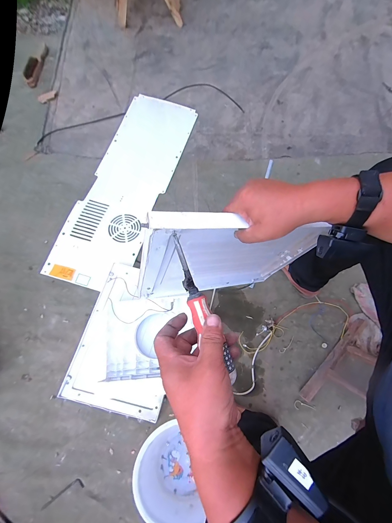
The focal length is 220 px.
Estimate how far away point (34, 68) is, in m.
0.935
